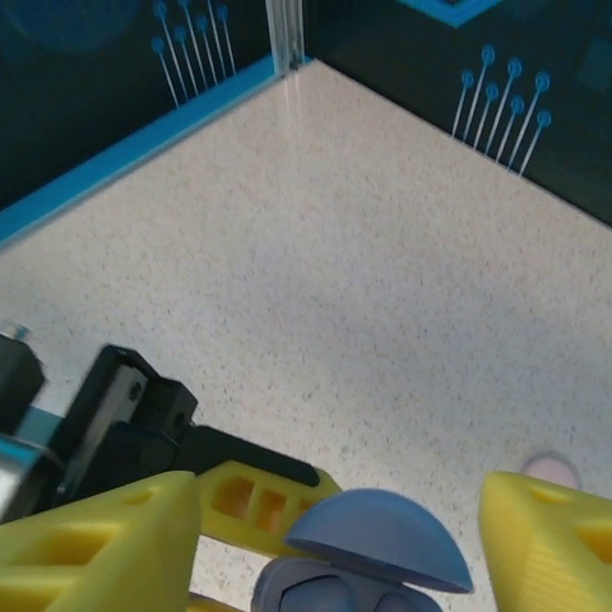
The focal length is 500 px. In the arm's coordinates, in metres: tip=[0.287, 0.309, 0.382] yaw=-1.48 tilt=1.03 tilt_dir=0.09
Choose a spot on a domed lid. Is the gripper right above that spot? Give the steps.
Domed lid: at (374, 532)
Going straight down, the gripper lands at: (338, 520)
Gap right in the image ≈ 0.008 m
Gap up in the image ≈ -0.003 m
Image right, in the arm's axes = (cos(yaw), sin(yaw)) = (cos(-1.48), sin(-1.48)) = (0.091, -0.996)
Image up, in the arm's axes = (-sin(yaw), cos(yaw)) = (0.996, 0.091)
Move = gap right × image right + gap up × image up = 0.008 × (0.091, -0.996) + (-0.003) × (0.996, 0.091) = (-0.002, -0.008) m
Target = tip + move = (0.287, 0.309) + (-0.002, -0.008) = (0.285, 0.301) m
Distance to move = √((-0.002)² + (-0.008)²) = 0.008 m
Lined up (within 0.02 m)? 0.008 < 0.02, so yes
